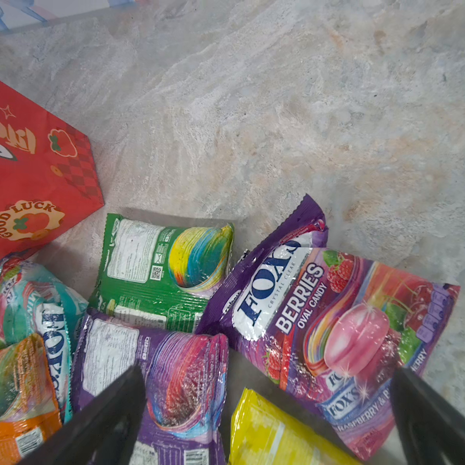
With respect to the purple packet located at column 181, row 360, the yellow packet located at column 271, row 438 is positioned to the right in the frame.
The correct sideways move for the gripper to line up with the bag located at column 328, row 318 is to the right.
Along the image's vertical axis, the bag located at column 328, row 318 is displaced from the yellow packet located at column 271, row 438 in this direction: up.
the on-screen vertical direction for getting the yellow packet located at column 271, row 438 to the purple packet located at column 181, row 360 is up
